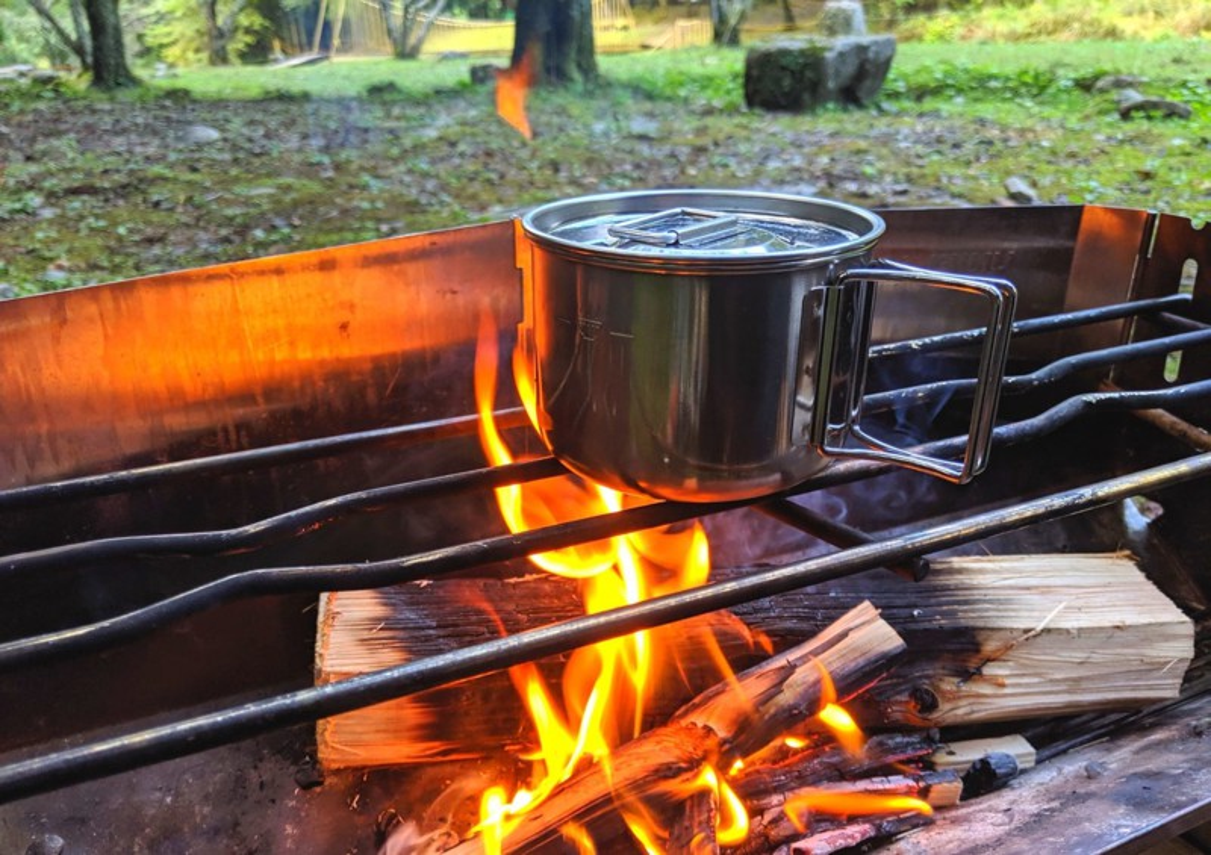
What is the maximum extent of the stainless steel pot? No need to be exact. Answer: 14 centimetres
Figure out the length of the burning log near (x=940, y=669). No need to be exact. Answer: 36 centimetres
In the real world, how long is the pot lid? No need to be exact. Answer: 12 centimetres
